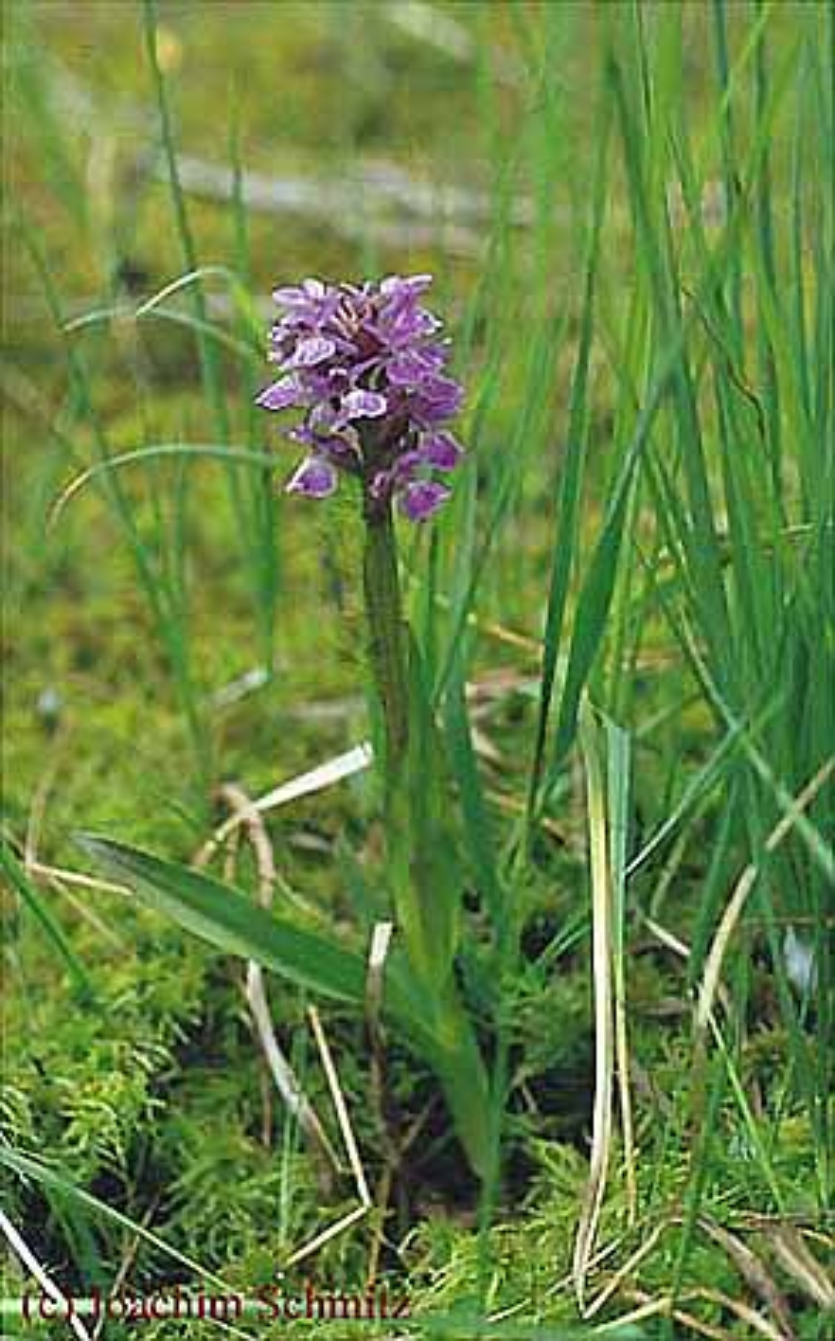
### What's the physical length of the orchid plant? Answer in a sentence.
I'd say 0.195 m.

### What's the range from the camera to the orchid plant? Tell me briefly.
About 0.707 m from the camera.

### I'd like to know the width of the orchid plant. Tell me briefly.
The orchid plant: about 0.081 m.

